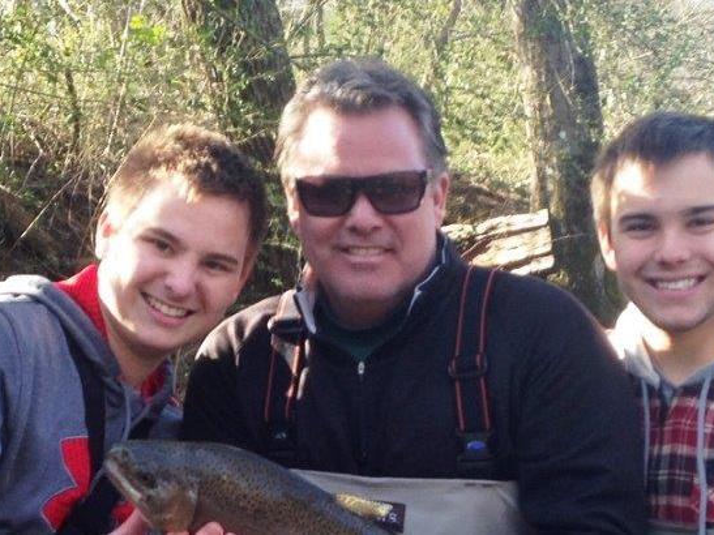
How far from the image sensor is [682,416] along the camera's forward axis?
3794mm

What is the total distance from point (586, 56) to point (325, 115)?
8.00 meters

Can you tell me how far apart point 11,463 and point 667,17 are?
9.47m

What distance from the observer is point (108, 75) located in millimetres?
9040

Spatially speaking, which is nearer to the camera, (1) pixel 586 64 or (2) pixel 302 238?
(2) pixel 302 238

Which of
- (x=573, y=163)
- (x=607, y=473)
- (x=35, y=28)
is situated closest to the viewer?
(x=607, y=473)

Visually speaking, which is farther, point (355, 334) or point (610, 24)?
point (610, 24)

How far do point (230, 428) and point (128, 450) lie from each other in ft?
1.99

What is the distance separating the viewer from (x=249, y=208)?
394 cm

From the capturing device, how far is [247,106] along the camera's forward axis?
9.33 metres

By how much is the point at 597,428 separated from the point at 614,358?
9.0 inches

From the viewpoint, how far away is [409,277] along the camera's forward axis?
385 cm

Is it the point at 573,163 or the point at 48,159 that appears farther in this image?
the point at 573,163

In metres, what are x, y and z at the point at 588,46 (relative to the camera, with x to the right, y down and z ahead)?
(1.74, -1.68, 11.40)

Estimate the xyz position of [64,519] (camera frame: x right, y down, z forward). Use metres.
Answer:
(-0.74, 0.64, 3.67)

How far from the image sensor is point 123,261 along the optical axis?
151 inches

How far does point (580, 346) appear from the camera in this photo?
3672 millimetres

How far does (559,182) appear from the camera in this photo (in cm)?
1155

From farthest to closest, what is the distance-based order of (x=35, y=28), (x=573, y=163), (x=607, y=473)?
1. (x=573, y=163)
2. (x=35, y=28)
3. (x=607, y=473)

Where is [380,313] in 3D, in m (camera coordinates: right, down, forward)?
(0.06, 0.12, 3.88)

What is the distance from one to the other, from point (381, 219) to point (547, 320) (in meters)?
0.50

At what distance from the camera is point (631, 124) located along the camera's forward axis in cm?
414

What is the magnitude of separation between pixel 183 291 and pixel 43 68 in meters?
5.52
